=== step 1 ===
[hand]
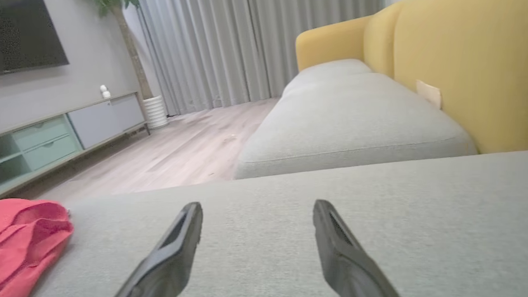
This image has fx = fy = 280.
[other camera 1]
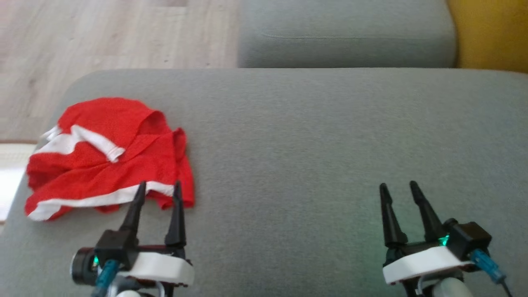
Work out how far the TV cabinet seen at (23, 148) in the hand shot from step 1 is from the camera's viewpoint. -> 1.81 meters
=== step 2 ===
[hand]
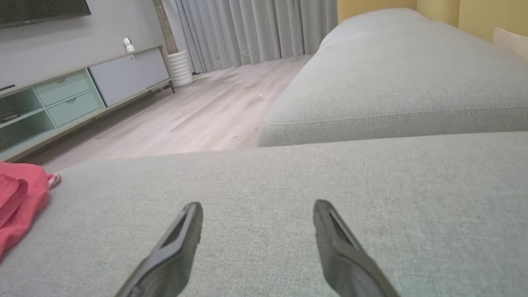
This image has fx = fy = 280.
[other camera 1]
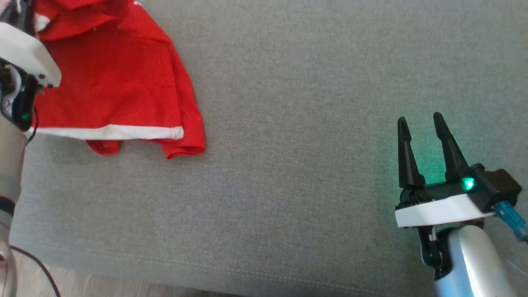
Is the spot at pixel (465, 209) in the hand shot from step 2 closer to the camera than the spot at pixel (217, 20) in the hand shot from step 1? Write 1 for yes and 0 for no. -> 1
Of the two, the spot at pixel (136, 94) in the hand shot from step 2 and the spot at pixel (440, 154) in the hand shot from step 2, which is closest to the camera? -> the spot at pixel (440, 154) in the hand shot from step 2
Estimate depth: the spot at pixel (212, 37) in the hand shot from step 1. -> 3.79 meters
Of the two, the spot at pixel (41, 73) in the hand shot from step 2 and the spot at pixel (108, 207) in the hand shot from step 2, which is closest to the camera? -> the spot at pixel (108, 207) in the hand shot from step 2
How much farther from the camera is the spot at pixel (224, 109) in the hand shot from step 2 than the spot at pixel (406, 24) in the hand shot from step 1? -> 0.86 meters
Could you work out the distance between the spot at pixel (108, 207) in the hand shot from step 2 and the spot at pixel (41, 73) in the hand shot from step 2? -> 2.52 meters
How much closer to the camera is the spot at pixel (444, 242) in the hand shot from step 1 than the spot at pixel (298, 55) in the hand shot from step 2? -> 3.36 meters
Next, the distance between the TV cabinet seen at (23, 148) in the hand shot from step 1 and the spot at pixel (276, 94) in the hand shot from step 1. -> 2.85 meters
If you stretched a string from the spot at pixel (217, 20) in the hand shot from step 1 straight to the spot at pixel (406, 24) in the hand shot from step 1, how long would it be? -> 2.99 meters
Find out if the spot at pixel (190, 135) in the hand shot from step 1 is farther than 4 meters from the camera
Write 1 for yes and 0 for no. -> 0
